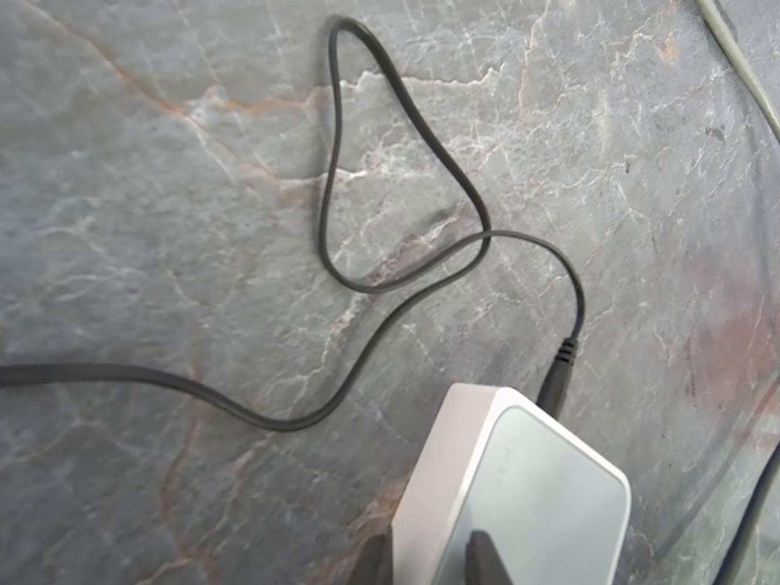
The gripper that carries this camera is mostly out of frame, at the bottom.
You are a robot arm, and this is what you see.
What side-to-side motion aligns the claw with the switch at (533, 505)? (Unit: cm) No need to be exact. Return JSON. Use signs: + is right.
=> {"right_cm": 3}
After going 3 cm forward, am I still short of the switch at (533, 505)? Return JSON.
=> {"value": false}
